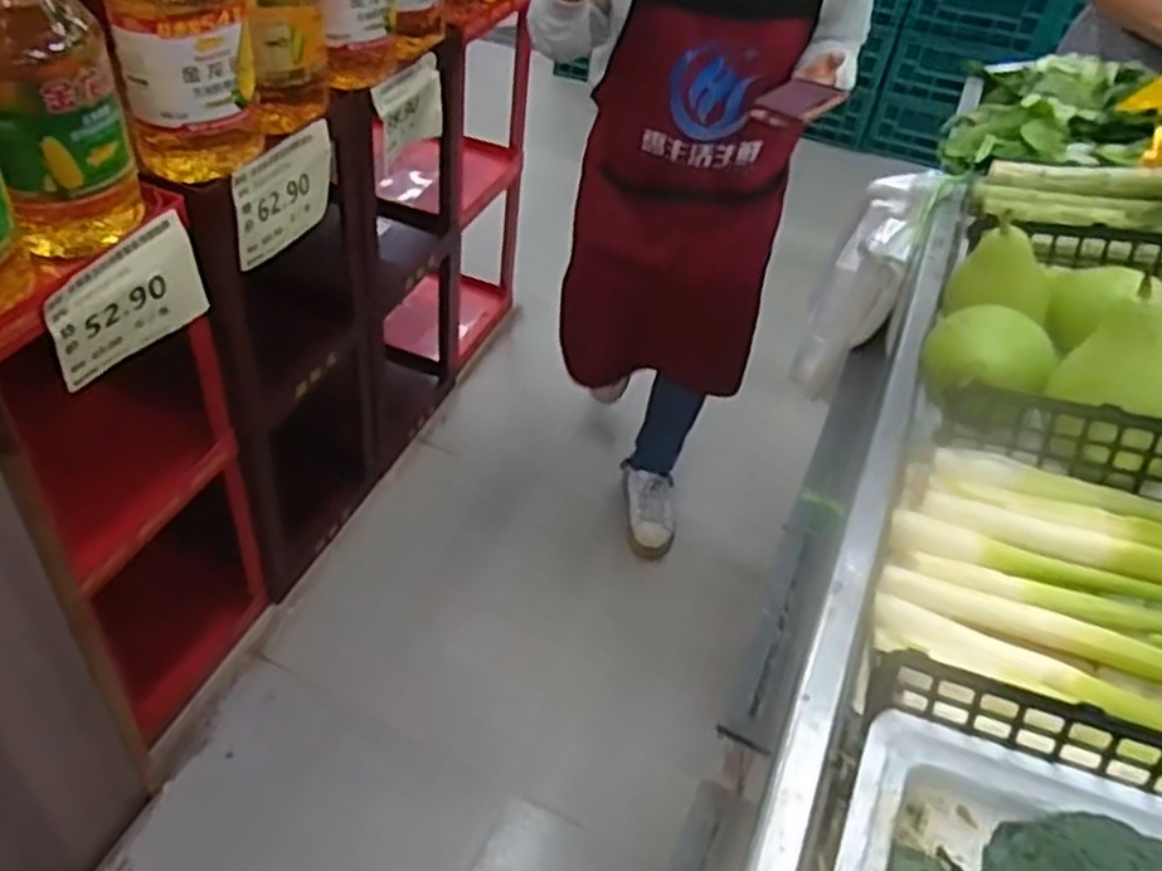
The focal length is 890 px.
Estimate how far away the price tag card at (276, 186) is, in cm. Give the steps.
Opposite edges: (324, 120), (242, 270)
True size ≈ 23.8 cm
Apparent size = √((324 − 242)² + (270 − 120)²) = 171 px
Depth = focal length × true size ÷ apparent size = 890 × 23.8 ÷ 171 = 123.9 cm
